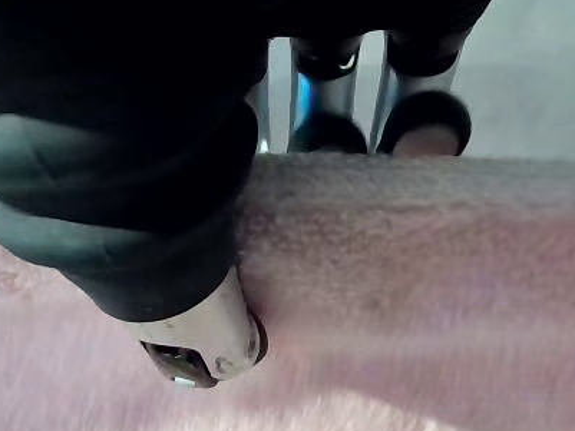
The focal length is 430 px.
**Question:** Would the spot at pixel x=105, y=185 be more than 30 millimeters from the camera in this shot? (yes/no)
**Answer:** yes

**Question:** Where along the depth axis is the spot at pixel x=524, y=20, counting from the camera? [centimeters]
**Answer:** 14.9

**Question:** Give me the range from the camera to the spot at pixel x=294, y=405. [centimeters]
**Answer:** 11.8

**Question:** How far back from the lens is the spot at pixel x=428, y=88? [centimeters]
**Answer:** 12.5

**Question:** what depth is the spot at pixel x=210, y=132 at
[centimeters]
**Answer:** 6.1

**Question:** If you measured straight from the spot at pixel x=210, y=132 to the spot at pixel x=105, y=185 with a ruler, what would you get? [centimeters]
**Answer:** 1.6

